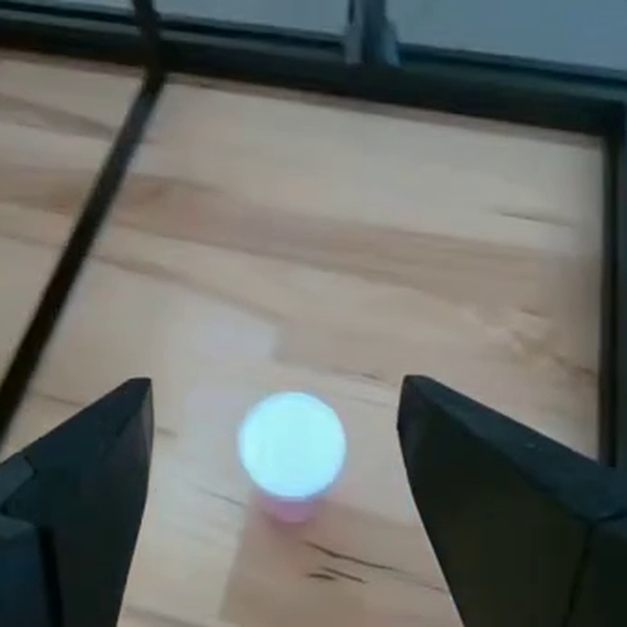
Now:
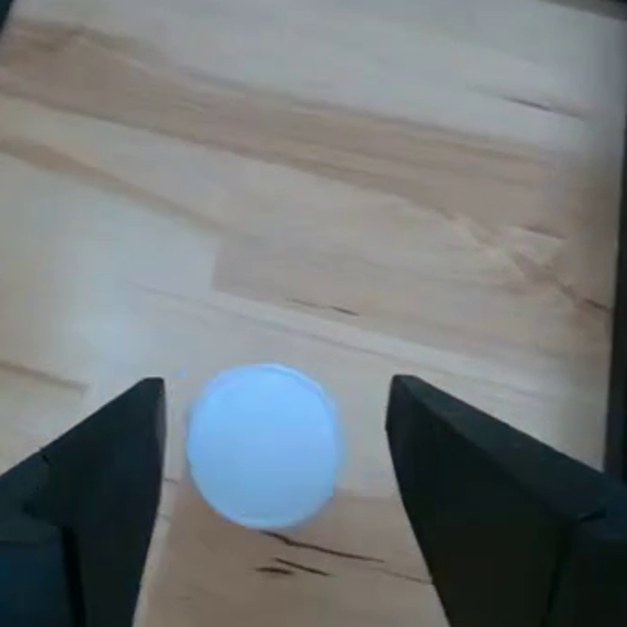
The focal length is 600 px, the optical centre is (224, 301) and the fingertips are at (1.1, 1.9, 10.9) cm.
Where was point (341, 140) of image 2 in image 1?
[373, 250]
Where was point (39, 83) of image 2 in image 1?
[147, 218]
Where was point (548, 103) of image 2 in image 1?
[539, 216]
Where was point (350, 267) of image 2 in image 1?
[379, 344]
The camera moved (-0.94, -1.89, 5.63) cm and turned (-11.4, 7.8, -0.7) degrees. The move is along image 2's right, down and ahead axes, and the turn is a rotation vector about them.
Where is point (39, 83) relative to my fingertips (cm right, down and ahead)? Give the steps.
Match in image 1: (147, 218)
Lens distortion: small, but the point shifts too little to triangulate reliably
Estimated depth ~ 19.1 cm
Right of the camera = (x - centre x) * depth / focal length = (39 - 224) * 19.1 / 600 = -5.9 cm
Down from the camera = (y - centre y) * depth / focal length = (83 - 301) * 19.1 / 600 = -6.9 cm
From the fingertips = (right, down, depth) - fingertips = (-5.9, -6.9, 19.1) - (1.1, 1.9, 10.9) = (-7.0, -8.8, 8.2) cm
Between the fingers? no
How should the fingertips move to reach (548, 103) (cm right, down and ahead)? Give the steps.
Match in image 1: (539, 216)
Lens distortion: small
Corrected for the turn = (539, 216) rotated by (11.4, -7.8, 0.7) degrees = (455, 101)
Parallax in x = 455 - 548 = -93 px
Pixels from centre = 455 - 224 = 231 px
Depth = (focal length * move right - pixels from centre * move ahead) / parallax = (600 * (-0.94) - 231 * 5.63) / (-93) = (-564 - 1300.53) / (-93) = -1864.53 / (-93) = 20.0 cm
Right of the camera = (x - centre x) * depth / focal length = (548 - 224) * 20.0 / 600 = 10.8 cm
Down from the camera = (y - centre y) * depth / focal length = (103 - 301) * 20.0 / 600 = -6.6 cm
From the fingertips = (right, down, depth) - fingertips = (10.8, -6.6, 20.0) - (1.1, 1.9, 10.9) = (9.7, -8.5, 9.1) cm
Between the fingers? no
